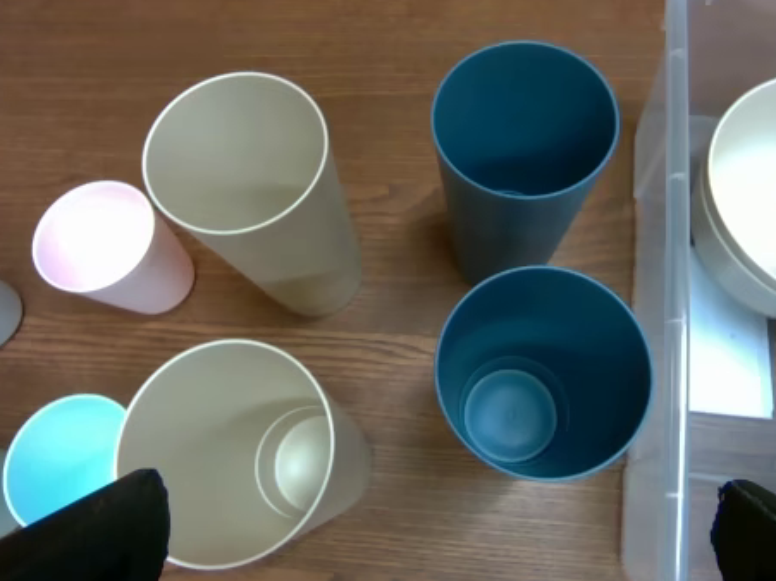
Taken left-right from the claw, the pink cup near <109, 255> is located 22.3 cm left.
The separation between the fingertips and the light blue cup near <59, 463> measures 34.3 cm.
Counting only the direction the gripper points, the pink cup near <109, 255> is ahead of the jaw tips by 27.1 cm.
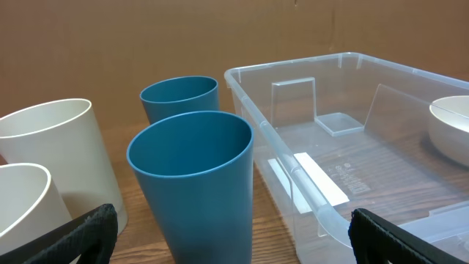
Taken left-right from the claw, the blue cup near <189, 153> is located 4.3 cm left.
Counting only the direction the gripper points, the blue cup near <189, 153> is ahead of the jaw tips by 11.9 cm.
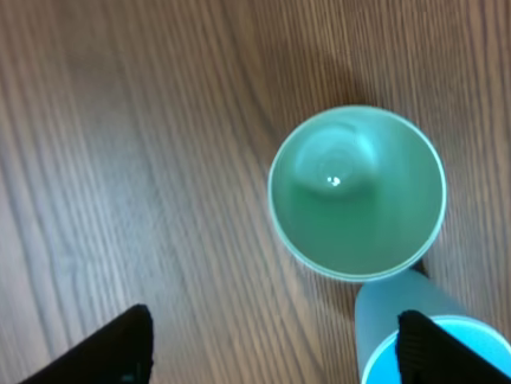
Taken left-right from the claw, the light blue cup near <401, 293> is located 7.1 cm right.
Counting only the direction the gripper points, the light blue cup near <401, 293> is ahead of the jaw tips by 10.0 cm.
